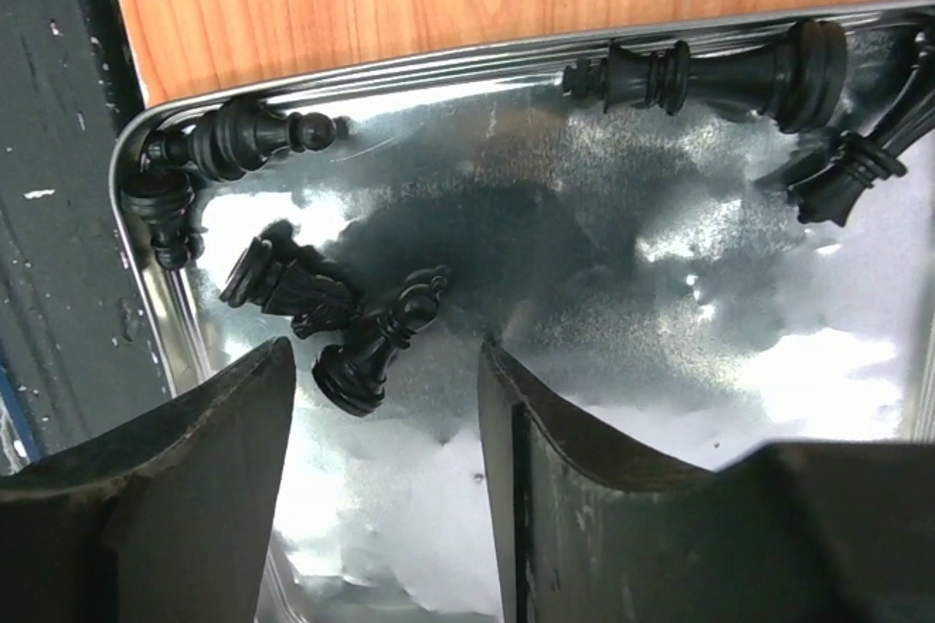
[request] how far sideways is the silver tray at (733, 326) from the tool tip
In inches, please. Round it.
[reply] Roughly 3 inches right for the silver tray at (733, 326).
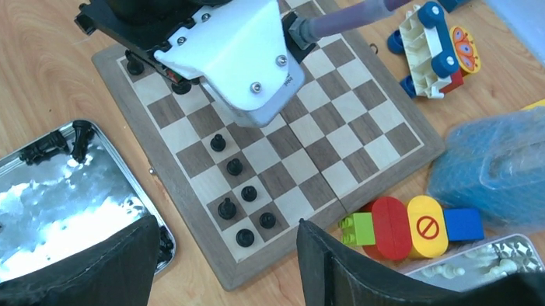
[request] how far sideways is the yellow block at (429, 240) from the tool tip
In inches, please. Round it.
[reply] Roughly 8 inches right for the yellow block at (429, 240).
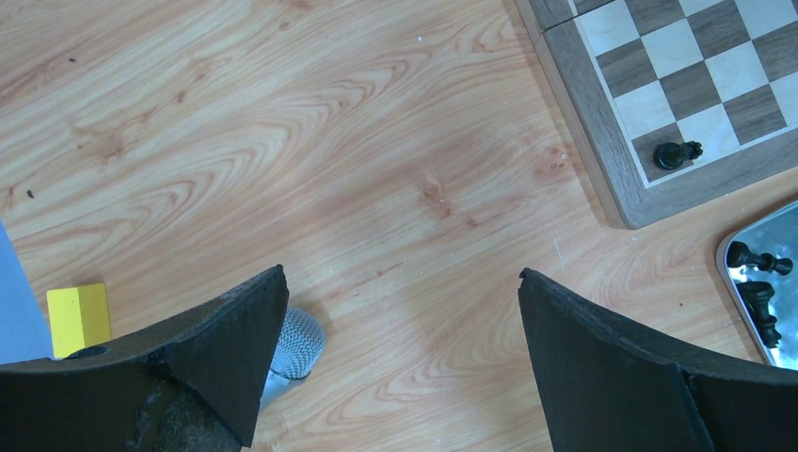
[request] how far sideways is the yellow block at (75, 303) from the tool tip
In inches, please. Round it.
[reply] Roughly 9 inches left for the yellow block at (75, 303).
